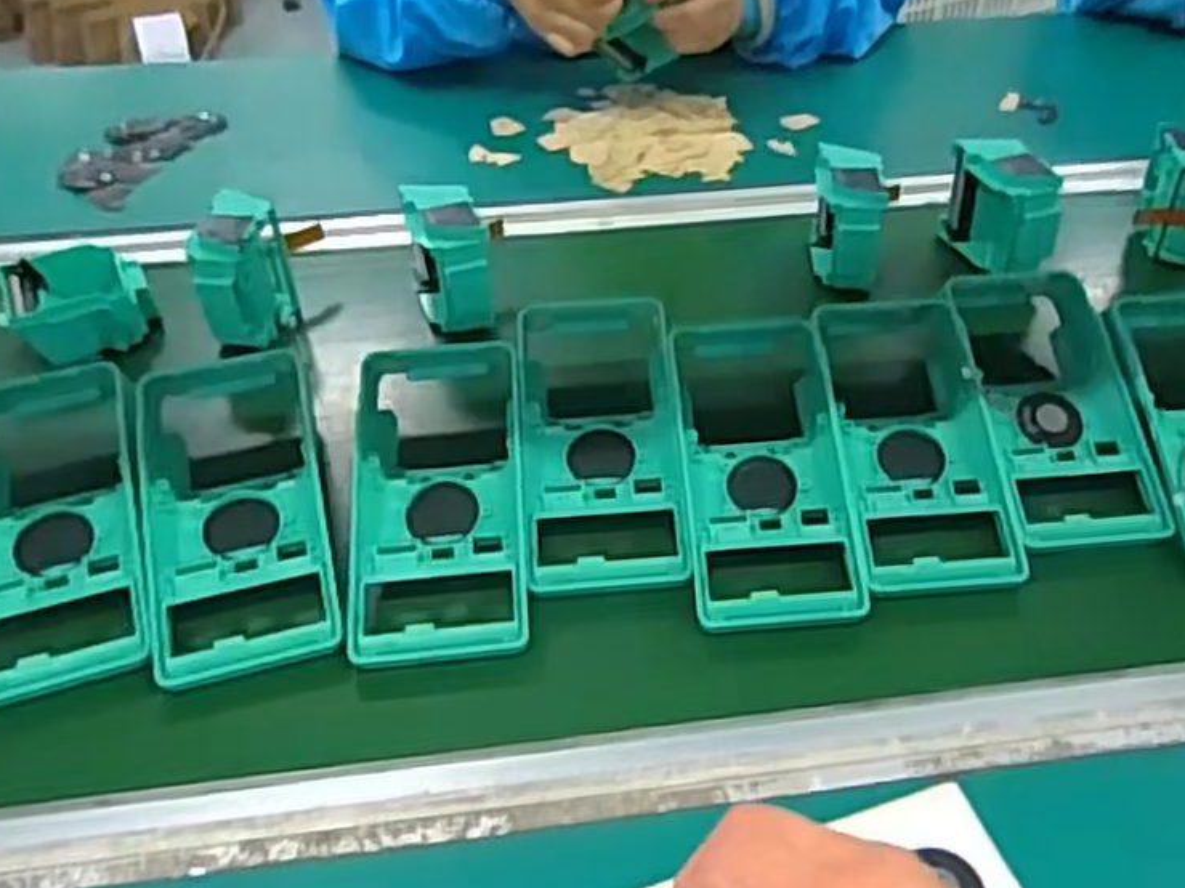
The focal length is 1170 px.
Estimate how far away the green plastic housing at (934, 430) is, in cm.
61.1
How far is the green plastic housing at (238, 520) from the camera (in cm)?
57.2
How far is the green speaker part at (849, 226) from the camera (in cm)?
74.2
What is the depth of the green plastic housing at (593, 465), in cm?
61.1
